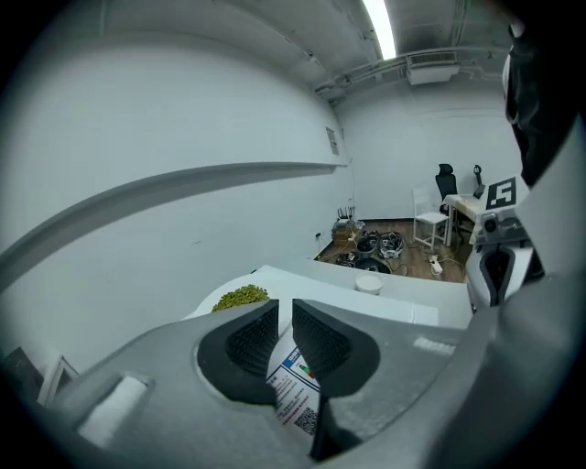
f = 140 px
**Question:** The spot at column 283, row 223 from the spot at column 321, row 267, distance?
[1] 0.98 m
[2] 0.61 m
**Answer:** 1

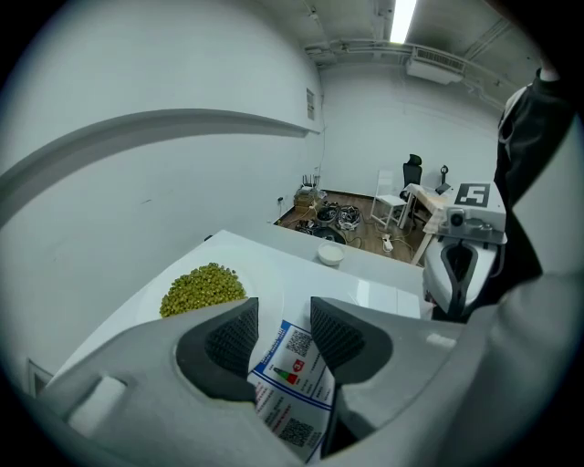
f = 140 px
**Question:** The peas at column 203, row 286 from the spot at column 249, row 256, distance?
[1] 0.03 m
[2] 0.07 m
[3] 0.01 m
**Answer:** 2

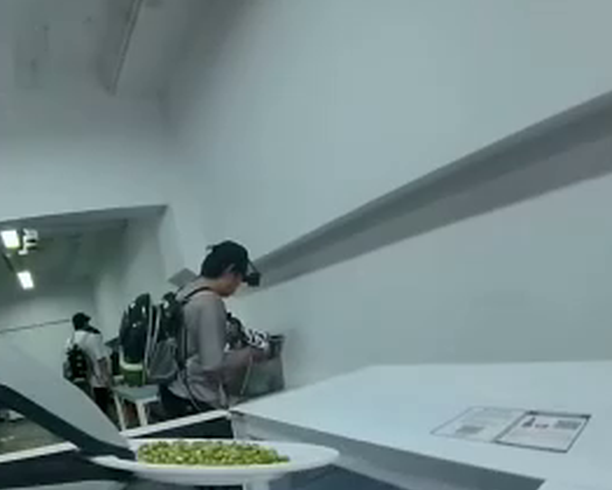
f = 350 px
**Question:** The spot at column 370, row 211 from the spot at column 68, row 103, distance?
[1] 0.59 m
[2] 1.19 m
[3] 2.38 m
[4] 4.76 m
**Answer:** 3

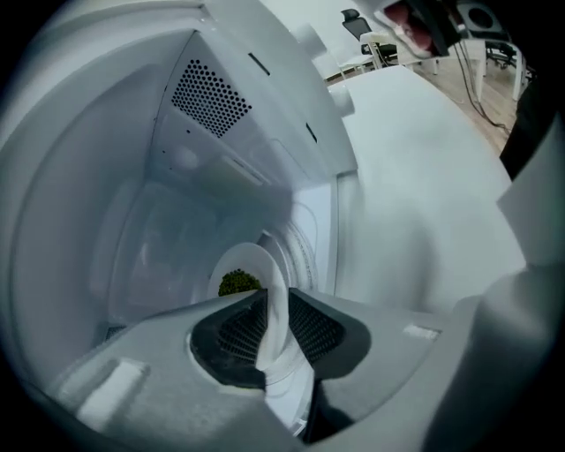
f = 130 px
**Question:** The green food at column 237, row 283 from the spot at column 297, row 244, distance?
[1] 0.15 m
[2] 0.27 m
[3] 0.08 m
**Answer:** 3

